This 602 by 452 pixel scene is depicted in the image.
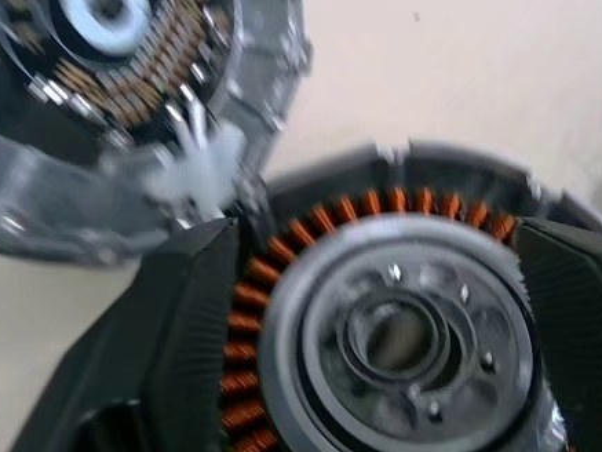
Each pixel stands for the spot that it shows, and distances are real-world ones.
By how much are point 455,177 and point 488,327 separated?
0.128ft

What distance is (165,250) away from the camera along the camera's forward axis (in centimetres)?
9.7

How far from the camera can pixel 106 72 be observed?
0.11 metres

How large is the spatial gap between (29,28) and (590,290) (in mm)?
102

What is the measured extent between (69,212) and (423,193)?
0.239 feet

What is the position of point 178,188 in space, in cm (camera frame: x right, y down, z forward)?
(-2.5, -0.8, 11.2)

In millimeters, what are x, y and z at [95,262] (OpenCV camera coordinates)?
(-38, 7, 105)

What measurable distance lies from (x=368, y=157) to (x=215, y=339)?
57 millimetres

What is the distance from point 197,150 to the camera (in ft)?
0.37

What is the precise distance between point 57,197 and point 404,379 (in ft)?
0.23

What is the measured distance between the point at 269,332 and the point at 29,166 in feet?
0.17

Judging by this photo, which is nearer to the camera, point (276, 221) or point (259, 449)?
point (259, 449)

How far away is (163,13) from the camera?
0.361 feet

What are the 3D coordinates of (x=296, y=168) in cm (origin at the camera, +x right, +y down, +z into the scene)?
(-0.1, -1.6, 15.2)

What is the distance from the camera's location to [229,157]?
11.8 centimetres

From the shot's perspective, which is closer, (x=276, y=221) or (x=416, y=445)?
(x=416, y=445)

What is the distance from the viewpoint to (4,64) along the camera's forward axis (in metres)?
0.10

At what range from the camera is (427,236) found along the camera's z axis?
116 mm

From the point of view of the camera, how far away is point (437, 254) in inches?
4.44

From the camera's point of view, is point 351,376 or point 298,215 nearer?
point 351,376

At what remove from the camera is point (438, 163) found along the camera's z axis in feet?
0.42
